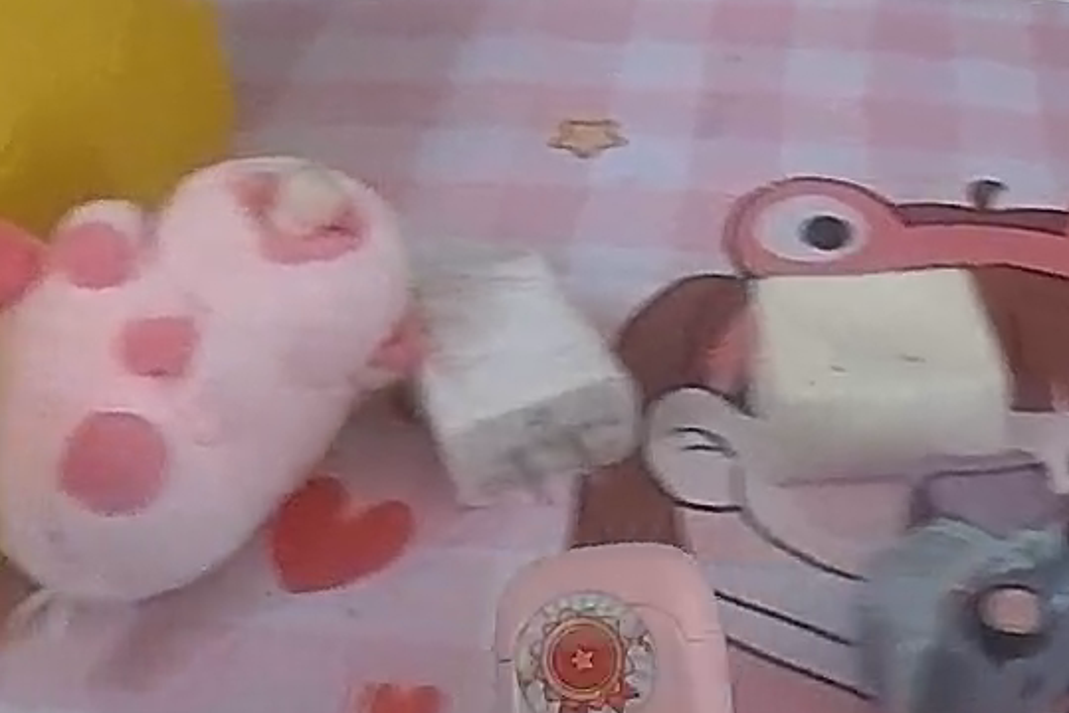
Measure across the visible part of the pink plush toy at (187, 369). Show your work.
Actual span ≈ 7.4 cm
Edges: (154, 218), (229, 556)
Span in pixels = sqrt((229 - 154)^2 + (556 - 218)^2) = 346 px
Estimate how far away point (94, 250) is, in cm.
29.0
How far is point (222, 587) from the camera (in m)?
0.322
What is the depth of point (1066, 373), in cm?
35.8
